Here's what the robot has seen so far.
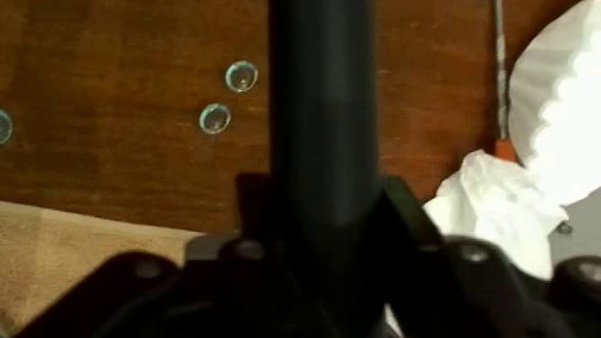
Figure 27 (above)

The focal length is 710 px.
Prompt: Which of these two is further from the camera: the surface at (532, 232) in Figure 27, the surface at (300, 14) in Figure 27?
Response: surface at (532, 232) in Figure 27

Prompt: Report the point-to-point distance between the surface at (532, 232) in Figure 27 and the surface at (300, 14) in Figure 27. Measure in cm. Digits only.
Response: 41.5

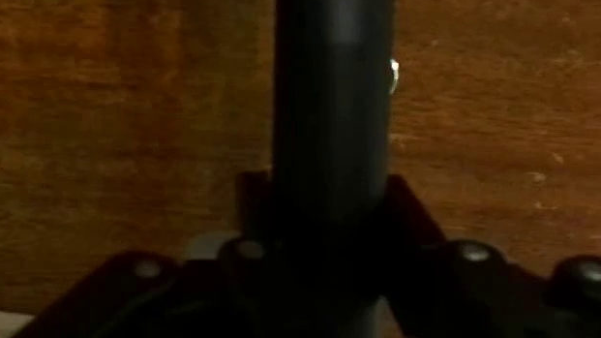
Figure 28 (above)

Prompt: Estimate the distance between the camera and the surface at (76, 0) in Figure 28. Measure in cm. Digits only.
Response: 20.5

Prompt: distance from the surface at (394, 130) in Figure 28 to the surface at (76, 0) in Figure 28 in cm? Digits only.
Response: 12.3

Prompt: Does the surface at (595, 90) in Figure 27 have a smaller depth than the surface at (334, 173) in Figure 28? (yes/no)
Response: no

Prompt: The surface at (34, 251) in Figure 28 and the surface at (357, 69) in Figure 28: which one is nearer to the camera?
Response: surface at (357, 69) in Figure 28

